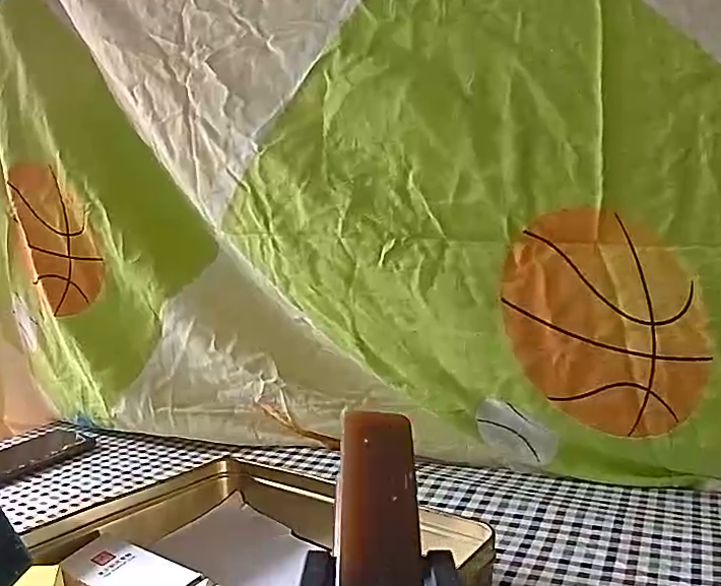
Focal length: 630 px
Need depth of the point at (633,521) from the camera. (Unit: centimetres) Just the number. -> 37.5
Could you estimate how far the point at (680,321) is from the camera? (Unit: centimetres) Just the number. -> 39.0
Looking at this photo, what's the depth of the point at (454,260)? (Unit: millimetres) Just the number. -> 447
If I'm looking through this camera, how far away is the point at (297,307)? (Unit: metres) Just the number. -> 0.513
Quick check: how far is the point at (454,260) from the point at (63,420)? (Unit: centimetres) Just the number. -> 46.6
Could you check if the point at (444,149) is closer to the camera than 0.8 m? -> Yep
